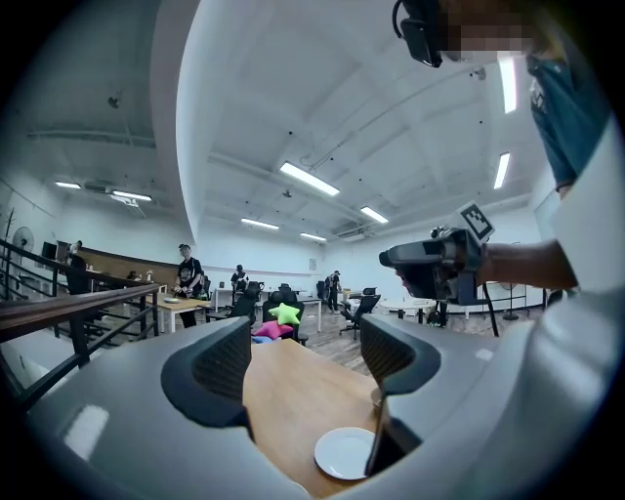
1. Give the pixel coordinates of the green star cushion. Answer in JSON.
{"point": [284, 313]}
